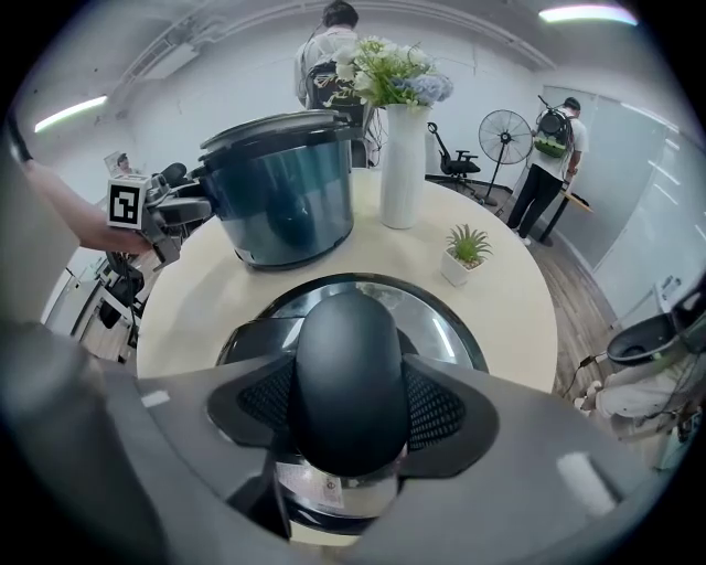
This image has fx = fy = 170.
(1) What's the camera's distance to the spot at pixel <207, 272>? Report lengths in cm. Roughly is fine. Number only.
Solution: 31
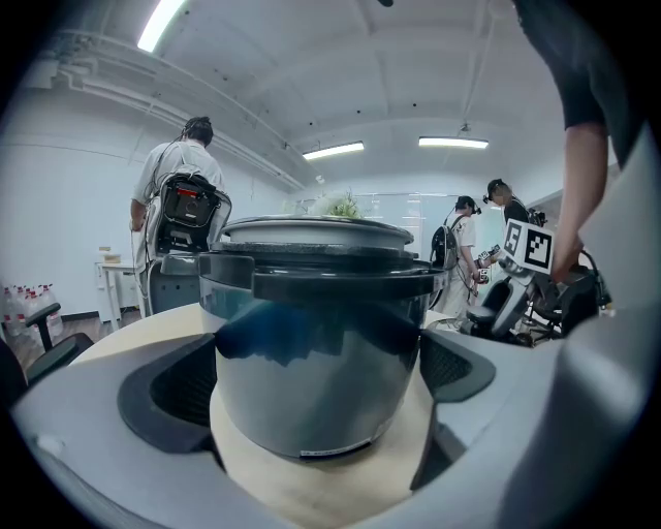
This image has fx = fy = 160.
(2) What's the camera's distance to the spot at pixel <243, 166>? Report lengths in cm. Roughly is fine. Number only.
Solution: 288
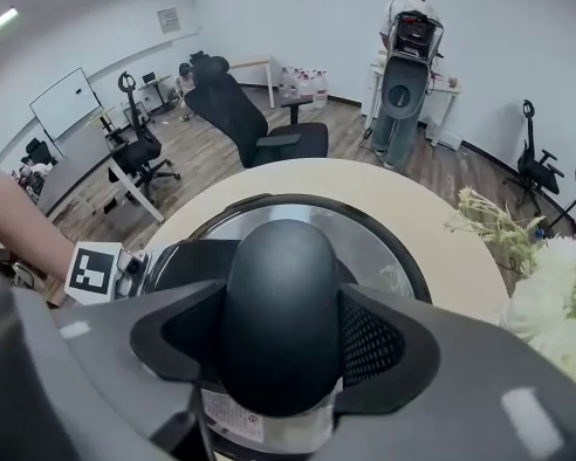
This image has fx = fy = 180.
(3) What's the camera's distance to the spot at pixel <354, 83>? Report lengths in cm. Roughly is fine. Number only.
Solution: 200
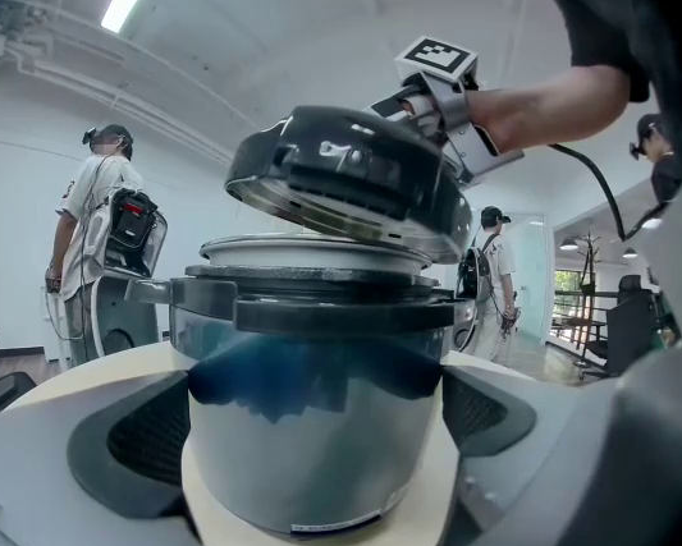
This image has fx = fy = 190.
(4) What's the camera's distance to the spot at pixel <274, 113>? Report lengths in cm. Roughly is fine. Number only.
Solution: 272
